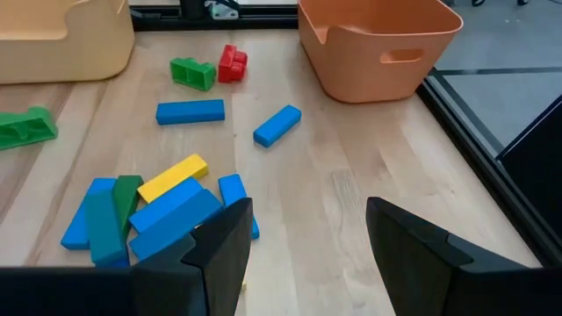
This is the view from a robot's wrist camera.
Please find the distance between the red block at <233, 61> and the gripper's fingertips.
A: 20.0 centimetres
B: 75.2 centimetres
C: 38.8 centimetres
C
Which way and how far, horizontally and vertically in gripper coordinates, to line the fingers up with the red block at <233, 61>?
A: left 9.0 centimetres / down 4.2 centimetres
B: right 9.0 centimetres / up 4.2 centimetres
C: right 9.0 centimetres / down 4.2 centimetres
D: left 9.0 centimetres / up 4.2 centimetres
D
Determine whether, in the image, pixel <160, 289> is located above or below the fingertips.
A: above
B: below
B
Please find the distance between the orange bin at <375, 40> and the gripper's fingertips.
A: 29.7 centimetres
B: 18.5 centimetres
A
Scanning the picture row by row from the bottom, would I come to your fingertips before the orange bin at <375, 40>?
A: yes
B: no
A
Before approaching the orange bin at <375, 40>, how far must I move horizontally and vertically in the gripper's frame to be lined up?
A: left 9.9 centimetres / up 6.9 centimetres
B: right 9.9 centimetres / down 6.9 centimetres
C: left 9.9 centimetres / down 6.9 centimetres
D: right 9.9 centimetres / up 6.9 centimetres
D
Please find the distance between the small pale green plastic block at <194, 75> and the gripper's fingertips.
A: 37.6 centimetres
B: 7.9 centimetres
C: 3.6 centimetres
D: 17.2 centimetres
A
